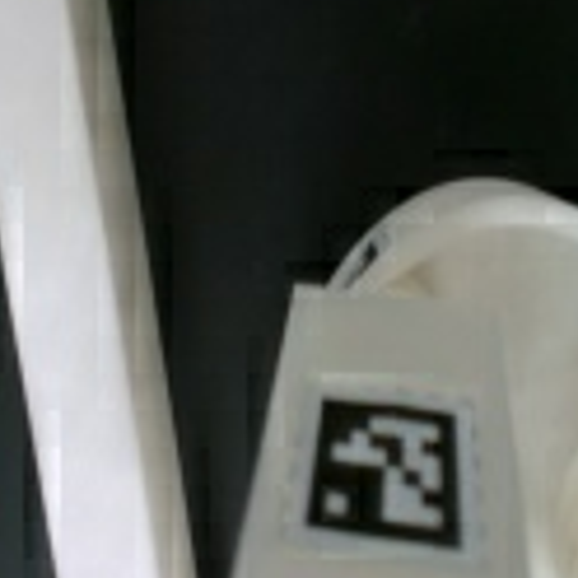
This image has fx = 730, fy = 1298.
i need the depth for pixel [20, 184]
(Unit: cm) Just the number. 13.9
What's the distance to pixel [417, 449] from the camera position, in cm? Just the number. 9.4
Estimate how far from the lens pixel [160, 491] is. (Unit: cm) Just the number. 15.4
